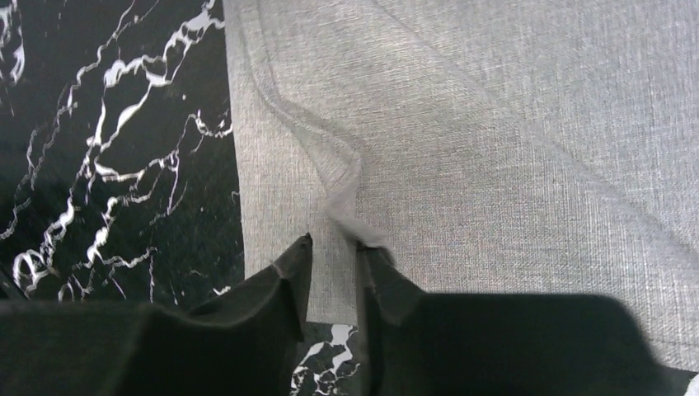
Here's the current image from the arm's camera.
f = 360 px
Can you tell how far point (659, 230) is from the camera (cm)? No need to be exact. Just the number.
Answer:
15
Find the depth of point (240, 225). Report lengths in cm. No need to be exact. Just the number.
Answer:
22
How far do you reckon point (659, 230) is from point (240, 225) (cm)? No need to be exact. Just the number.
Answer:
21
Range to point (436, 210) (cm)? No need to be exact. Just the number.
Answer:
18
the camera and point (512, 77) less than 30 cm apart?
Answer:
yes
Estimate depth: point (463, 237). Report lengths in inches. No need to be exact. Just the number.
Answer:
7
